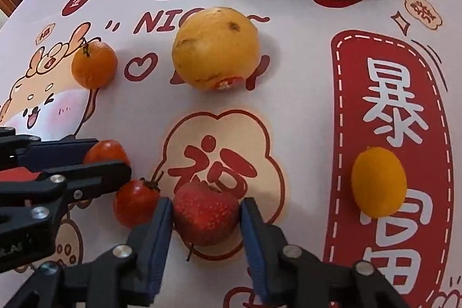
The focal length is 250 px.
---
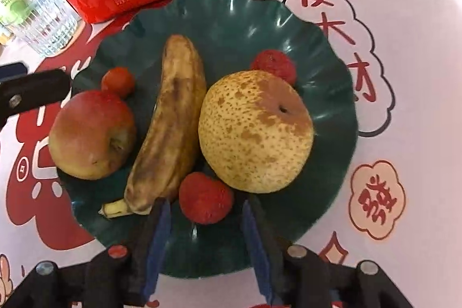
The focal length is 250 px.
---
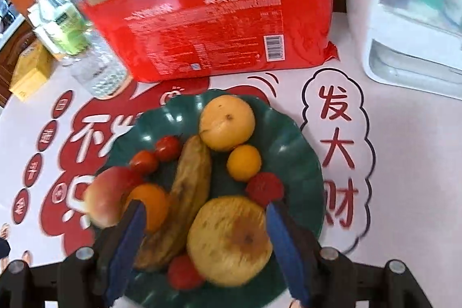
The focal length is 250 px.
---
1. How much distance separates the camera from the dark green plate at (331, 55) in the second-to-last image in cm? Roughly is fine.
approx. 16 centimeters
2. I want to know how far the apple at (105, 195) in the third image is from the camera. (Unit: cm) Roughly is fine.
approx. 21 centimeters
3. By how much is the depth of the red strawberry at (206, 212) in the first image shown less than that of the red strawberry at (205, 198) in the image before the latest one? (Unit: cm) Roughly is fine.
3 centimeters
